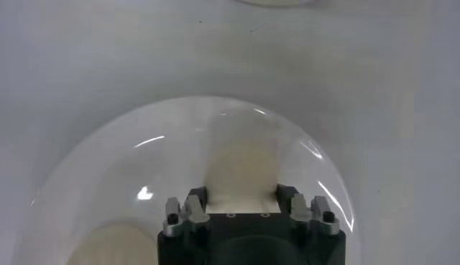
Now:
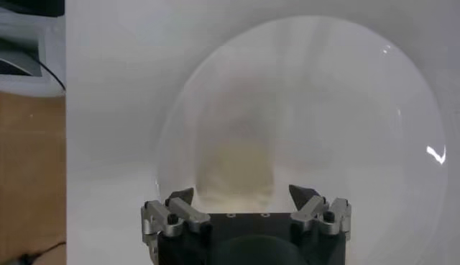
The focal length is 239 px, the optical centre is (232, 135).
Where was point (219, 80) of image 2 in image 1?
[105, 158]
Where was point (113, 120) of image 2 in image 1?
out of view
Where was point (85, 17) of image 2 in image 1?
out of view
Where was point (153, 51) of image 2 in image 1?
[39, 121]
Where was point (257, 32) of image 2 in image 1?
[147, 109]
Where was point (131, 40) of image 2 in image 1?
[13, 109]
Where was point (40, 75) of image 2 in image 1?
out of view
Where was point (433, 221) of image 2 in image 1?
out of view
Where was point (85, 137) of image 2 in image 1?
out of view
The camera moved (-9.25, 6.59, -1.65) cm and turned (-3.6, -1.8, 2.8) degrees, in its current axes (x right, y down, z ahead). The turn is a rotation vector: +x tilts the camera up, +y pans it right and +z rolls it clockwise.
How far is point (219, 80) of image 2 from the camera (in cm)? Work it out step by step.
Match in image 1: (105, 158)
Lens distortion: small
With the camera's turn undone = (105, 158) rotated by (3.6, 1.8, -2.8) degrees = (116, 149)
Shift in x = 116 - 219 = -103 px
Pixels from centre = 116 - 232 = -116 px
Depth = (focal length · move right - pixels from centre · move ahead) / shift = (239 · (-9.25) - (-116) · (-1.65)) / (-103) = (-2210.75 - 191.4) / (-103) = -2402.15 / (-103) = 23.3 cm
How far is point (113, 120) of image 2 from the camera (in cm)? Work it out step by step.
Match in image 1: out of view, so can't triangulate
Depth by eye ≈ 23.9 cm
